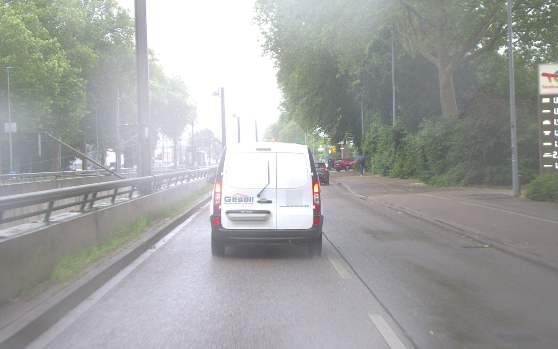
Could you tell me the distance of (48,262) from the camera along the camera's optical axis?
10329mm

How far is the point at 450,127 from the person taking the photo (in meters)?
49.6

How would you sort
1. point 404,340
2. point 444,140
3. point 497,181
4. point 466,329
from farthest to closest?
point 444,140
point 497,181
point 466,329
point 404,340

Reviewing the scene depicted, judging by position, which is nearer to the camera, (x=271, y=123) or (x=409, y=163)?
(x=271, y=123)

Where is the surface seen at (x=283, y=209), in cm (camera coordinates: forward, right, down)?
(1458, 10, 56)

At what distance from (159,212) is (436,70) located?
34.8 meters

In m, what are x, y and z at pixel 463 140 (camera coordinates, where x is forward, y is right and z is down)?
(48.01, 9.00, -1.46)

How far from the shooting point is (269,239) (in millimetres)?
14575

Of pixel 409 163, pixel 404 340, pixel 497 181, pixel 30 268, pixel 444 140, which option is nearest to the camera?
pixel 404 340

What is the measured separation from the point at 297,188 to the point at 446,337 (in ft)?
20.0

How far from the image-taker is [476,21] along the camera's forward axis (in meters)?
48.9

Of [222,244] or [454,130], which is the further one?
[454,130]

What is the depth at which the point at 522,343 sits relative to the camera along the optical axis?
8512 mm

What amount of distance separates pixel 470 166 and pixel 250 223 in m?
32.6

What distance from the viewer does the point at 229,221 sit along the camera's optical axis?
576 inches

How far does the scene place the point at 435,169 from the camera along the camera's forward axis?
51.2 meters

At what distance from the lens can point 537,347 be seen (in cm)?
844

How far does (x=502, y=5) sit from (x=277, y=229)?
38.3 meters

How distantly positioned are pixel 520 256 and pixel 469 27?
33929 mm

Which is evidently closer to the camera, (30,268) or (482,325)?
(482,325)

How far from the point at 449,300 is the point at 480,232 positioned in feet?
28.7

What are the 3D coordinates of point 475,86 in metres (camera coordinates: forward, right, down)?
(53.11, 10.59, -4.49)

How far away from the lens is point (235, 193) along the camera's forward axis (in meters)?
14.6
